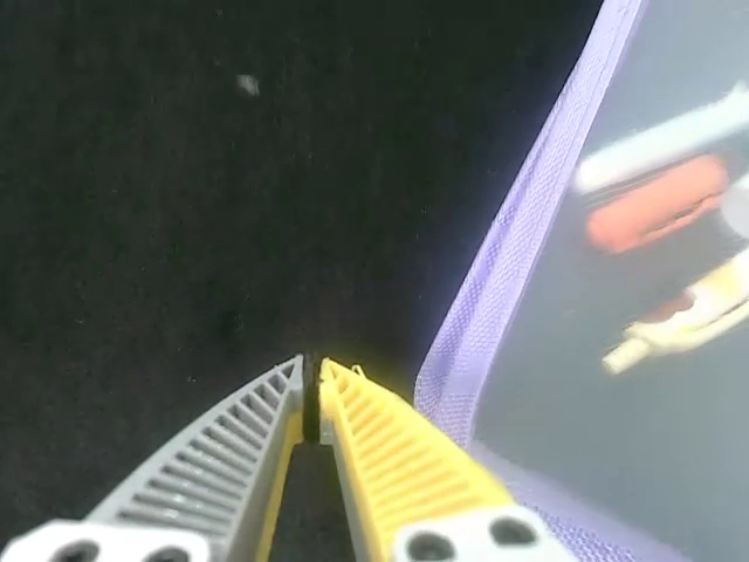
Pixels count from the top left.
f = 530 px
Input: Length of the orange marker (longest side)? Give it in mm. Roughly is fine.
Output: 49 millimetres
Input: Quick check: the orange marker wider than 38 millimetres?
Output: no
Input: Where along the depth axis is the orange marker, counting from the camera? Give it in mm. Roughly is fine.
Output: 168 millimetres
